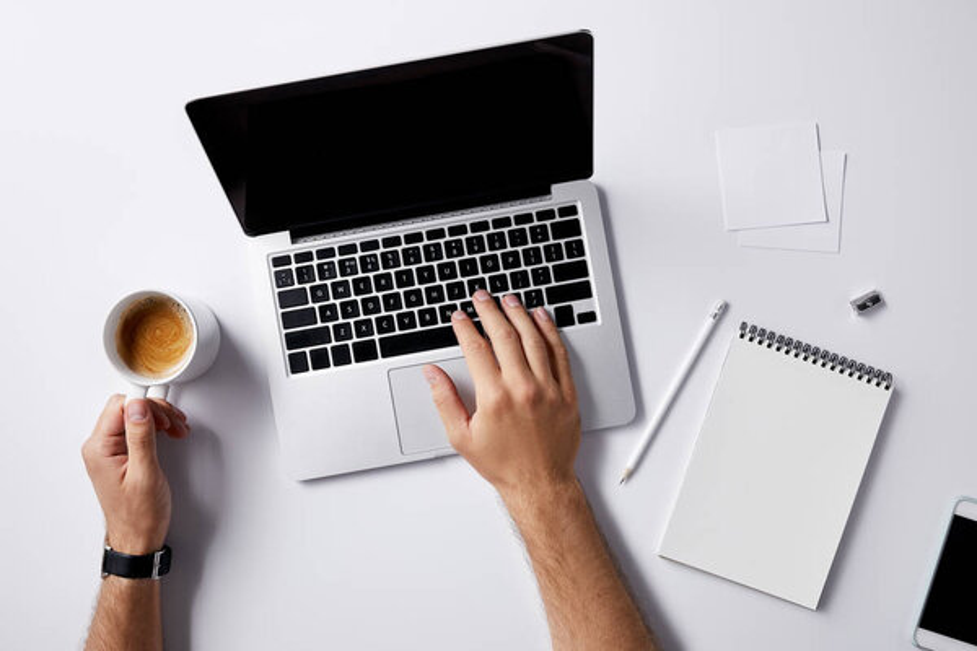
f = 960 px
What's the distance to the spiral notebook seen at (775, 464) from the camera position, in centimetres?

Roughly 82.2 cm

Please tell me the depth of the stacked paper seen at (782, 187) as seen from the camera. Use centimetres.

Roughly 83.9 cm

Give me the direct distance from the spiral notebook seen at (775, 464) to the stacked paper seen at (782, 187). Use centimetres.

Roughly 23.9 cm

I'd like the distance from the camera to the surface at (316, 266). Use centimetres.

Roughly 80.2 cm

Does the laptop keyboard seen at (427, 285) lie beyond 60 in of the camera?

No

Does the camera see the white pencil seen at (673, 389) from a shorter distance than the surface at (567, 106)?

No

